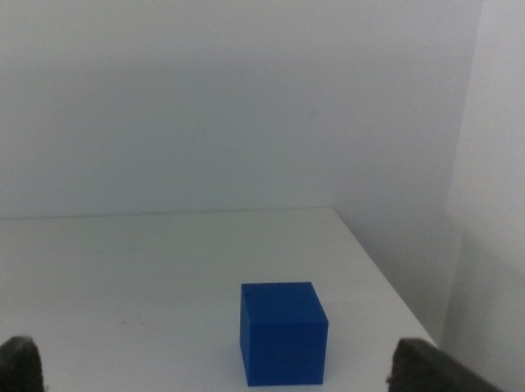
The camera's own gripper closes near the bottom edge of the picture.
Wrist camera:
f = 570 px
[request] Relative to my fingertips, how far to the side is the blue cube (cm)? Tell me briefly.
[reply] Just about 5.4 centimetres to the right.
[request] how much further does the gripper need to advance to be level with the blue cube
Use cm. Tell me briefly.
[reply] It's 21.7 centimetres.
